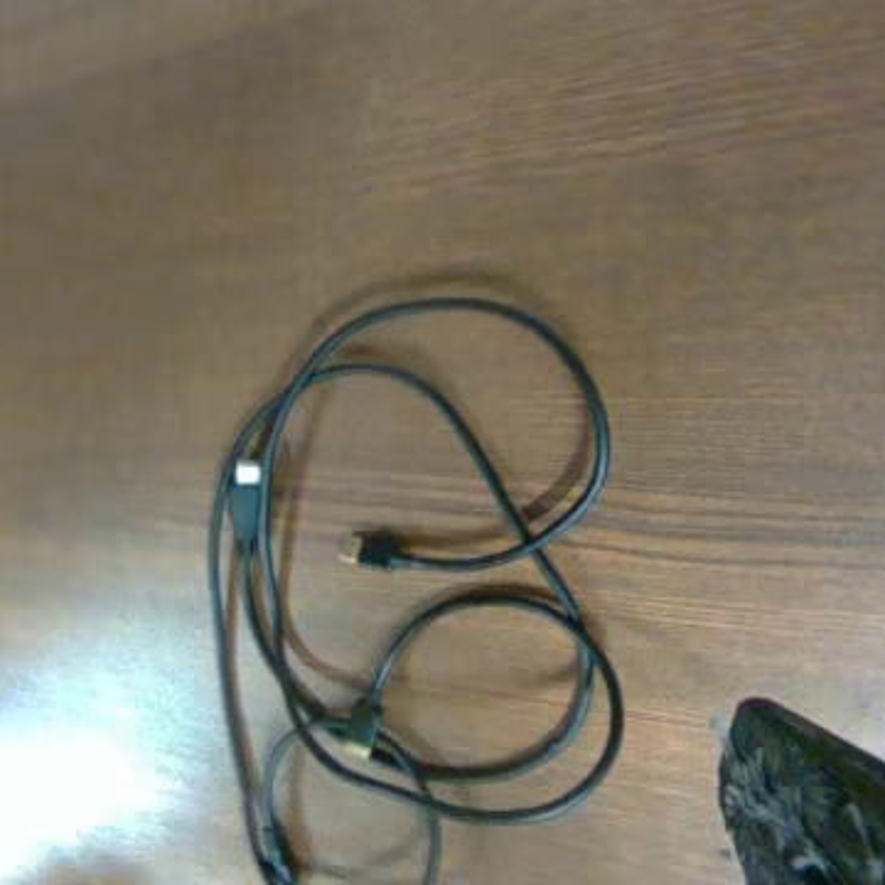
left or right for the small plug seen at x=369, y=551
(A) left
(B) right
B
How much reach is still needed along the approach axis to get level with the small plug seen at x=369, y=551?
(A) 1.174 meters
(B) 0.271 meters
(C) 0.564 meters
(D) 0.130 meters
B
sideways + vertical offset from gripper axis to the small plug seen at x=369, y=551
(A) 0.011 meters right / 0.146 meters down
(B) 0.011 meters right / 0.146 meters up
A
